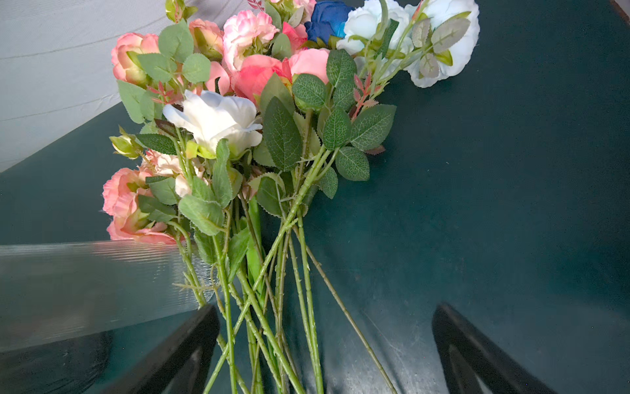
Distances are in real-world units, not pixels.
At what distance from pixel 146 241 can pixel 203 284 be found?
0.261 feet

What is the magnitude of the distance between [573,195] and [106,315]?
452 mm

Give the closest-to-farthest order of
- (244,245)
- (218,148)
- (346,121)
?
(218,148)
(346,121)
(244,245)

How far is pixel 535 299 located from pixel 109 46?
678 mm

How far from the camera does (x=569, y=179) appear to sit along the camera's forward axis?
20.5 cm

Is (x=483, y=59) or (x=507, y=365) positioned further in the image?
(x=483, y=59)

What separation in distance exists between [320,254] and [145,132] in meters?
0.27

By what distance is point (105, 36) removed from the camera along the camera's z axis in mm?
373

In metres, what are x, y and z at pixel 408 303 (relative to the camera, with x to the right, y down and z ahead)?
(0.090, 0.102, 0.223)

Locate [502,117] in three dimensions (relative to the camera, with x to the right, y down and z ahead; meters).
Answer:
(0.195, -0.075, 0.234)

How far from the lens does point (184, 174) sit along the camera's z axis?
252 mm

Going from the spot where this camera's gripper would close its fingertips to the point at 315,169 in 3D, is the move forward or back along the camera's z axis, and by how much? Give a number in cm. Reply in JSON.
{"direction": "forward", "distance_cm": 13.3}

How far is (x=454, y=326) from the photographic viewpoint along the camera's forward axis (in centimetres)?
8.2

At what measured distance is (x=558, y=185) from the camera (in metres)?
0.21

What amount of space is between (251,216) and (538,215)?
0.29 meters

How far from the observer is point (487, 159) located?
230mm

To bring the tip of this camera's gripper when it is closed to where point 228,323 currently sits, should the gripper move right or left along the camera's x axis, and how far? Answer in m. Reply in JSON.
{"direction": "left", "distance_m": 0.090}

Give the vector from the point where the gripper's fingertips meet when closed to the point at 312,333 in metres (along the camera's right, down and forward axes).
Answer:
(-0.007, 0.072, 0.113)

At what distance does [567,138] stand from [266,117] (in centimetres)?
29.1

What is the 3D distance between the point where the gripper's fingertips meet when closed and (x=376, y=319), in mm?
161

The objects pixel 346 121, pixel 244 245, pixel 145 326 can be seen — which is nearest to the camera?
pixel 346 121

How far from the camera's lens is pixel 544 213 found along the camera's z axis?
0.673 feet

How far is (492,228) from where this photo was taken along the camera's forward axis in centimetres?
21.5

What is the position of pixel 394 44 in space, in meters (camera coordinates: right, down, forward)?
(0.077, -0.142, 0.224)

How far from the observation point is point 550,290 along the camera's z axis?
19.2 cm

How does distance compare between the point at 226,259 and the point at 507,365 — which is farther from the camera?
the point at 226,259

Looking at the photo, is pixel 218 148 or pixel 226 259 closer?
pixel 218 148
